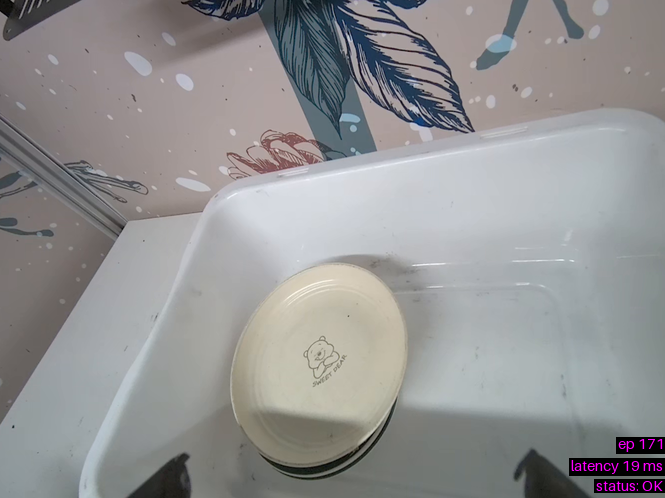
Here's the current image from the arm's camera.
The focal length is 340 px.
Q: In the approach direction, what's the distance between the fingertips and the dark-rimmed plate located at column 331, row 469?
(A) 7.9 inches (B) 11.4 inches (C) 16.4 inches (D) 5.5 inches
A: (D)
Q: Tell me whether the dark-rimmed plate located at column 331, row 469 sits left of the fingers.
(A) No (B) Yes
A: (B)
